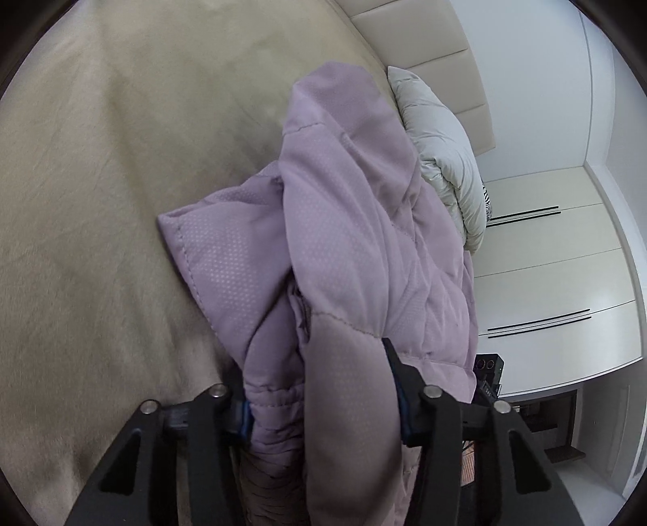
From this vantage point, how far off is point (191, 309) in cm?
Answer: 8.0 cm
Report the point-to-point distance between point (503, 171) and point (182, 278). Measure in cm.
Answer: 248.8 cm
I want to know how far point (191, 250) is from point (502, 323). Measure in cm.
Answer: 195.4 cm
Now find how far point (176, 234) is from point (191, 309). Measure in cm.
Answer: 2.7 cm
Find the depth of point (182, 278). Measure in cm.
Answer: 7.8 cm
What's the depth of point (502, 323) in this frame in cm?
Answer: 145.4 cm
Which one is more in the foreground, point (503, 171) or point (191, 250)?
Answer: point (191, 250)
